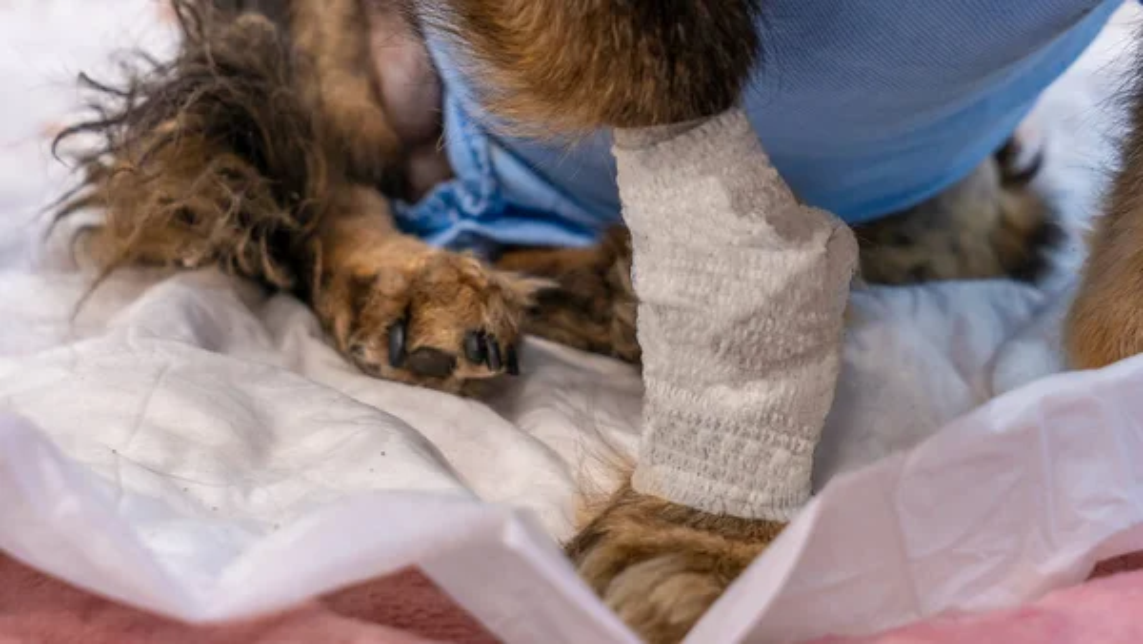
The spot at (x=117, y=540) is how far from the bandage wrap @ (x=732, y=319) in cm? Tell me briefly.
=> Close to 15.0cm.
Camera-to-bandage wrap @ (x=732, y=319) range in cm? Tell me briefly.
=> The camera is 48.4cm from the bandage wrap @ (x=732, y=319).
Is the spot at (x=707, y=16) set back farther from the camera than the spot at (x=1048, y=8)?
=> No
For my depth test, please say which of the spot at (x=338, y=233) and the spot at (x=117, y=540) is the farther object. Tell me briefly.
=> The spot at (x=338, y=233) is deeper.
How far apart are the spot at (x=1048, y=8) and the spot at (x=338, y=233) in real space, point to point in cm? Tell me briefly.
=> Close to 25.9cm.
